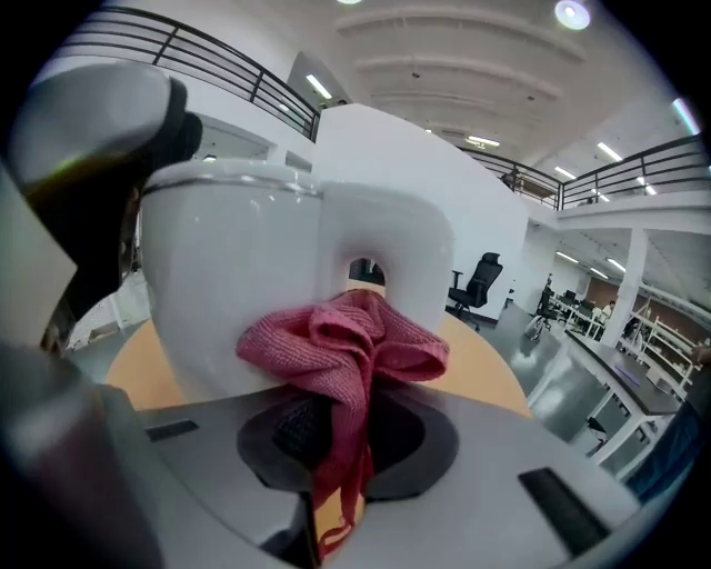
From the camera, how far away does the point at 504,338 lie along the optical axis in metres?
2.080

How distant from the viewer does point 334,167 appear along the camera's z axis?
273.8 cm

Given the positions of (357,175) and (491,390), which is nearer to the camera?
(491,390)

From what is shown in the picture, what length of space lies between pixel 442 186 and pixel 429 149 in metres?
0.674

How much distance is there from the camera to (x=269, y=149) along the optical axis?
2.193 m

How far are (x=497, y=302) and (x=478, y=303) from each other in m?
0.816

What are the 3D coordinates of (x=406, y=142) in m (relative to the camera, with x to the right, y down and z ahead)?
(0.907, -2.512, 2.197)

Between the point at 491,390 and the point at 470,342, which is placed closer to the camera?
the point at 491,390

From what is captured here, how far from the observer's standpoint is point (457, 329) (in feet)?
1.666

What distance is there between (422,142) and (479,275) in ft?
7.689

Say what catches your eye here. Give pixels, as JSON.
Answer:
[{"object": "bunched red woven cloth", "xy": [347, 342]}]

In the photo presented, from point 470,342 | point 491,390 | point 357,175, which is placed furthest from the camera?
point 357,175

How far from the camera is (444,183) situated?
2.210 m

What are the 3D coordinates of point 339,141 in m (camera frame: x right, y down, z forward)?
(-0.235, -2.868, 2.561)

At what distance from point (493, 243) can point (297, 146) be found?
12.547 feet

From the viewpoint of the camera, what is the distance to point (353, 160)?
257.8cm

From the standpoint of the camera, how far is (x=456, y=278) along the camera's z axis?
248.3cm

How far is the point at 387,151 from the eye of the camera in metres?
2.343
